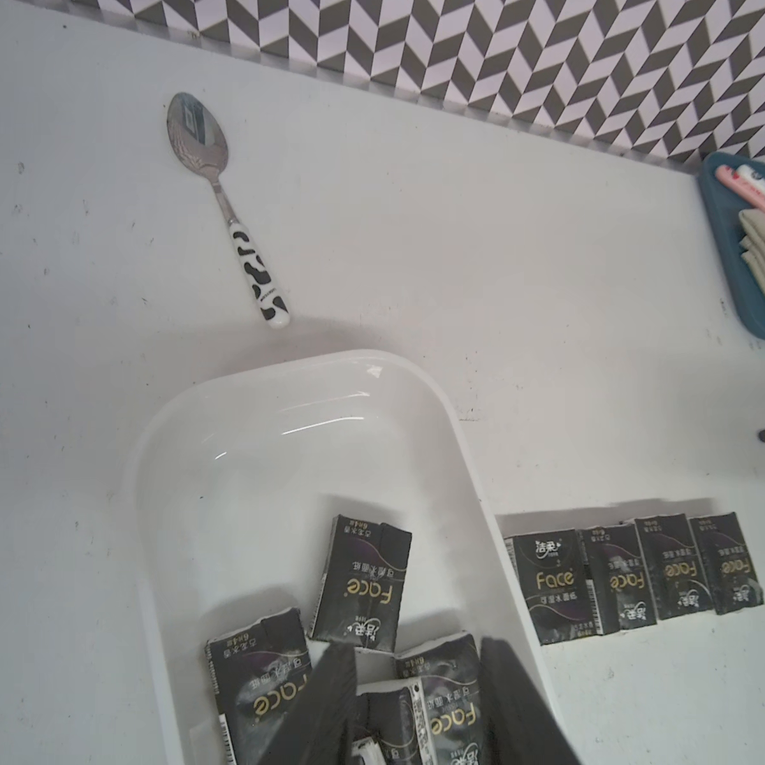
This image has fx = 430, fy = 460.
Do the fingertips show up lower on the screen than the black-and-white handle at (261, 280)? yes
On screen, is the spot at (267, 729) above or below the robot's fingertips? below
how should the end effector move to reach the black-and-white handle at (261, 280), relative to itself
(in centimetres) 8.5 left / 2.0 up / 24.4 forward
